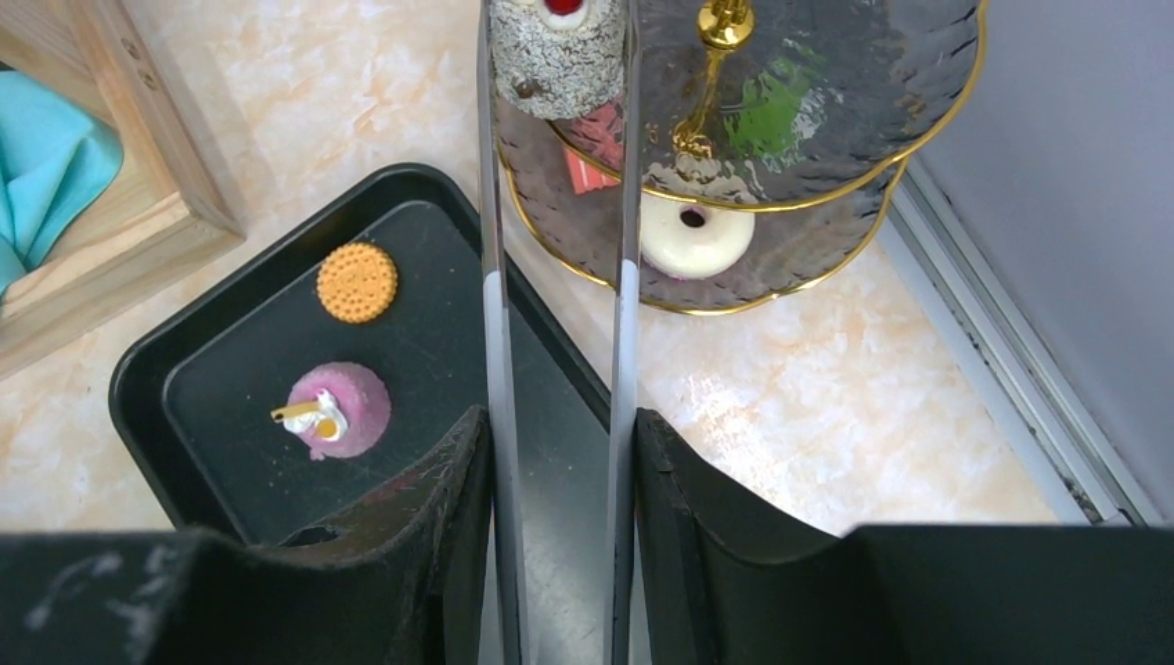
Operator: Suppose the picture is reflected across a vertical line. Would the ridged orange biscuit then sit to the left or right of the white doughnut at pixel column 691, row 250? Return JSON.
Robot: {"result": "right"}
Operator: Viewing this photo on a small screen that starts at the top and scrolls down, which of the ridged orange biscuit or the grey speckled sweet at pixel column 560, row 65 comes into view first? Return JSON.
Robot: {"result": "the grey speckled sweet"}
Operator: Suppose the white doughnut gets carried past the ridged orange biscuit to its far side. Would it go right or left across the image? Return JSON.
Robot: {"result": "left"}
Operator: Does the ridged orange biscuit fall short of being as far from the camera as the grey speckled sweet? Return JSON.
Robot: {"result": "no"}
